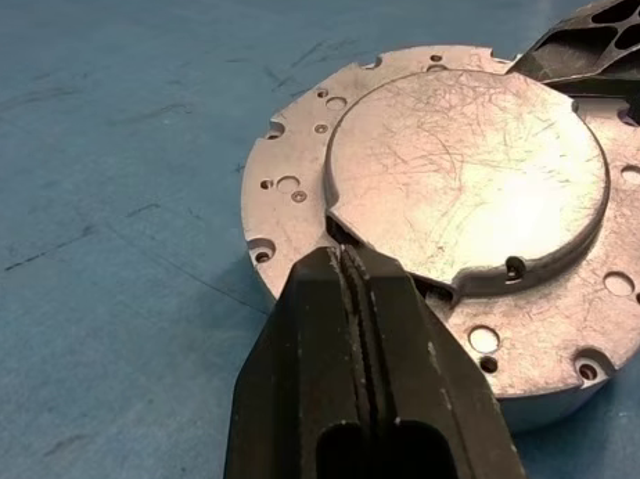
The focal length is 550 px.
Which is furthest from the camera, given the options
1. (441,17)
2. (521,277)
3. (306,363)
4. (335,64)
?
(441,17)

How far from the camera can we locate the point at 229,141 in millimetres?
196

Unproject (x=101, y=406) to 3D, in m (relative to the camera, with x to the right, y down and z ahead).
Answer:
(-0.045, 0.035, 0.111)

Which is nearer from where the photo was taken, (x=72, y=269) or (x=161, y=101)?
(x=72, y=269)

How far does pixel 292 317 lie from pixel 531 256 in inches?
1.98

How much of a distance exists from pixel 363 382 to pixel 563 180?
6.7cm

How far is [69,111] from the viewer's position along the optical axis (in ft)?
0.669

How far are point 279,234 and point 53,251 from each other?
2.78 inches

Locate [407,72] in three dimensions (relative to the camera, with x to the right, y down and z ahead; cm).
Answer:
(2.3, -4.3, 14.1)

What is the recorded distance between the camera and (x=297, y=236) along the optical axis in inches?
4.51

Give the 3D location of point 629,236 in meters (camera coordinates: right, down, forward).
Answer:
(0.061, -0.001, 0.109)

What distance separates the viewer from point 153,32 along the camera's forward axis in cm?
27.4

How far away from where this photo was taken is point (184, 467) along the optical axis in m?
0.104

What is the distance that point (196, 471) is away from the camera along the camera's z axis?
0.104 metres

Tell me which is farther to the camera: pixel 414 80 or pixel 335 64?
pixel 335 64

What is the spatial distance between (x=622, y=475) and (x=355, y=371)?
7.6cm

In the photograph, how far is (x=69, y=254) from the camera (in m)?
0.144

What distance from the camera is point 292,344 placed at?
7.0 centimetres

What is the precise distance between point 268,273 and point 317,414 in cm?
5.1

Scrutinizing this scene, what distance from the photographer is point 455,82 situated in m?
0.127

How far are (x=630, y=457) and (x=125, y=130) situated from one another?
179 millimetres

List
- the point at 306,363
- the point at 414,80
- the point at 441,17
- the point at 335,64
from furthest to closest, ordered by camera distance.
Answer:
the point at 441,17, the point at 335,64, the point at 414,80, the point at 306,363

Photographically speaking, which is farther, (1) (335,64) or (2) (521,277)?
(1) (335,64)
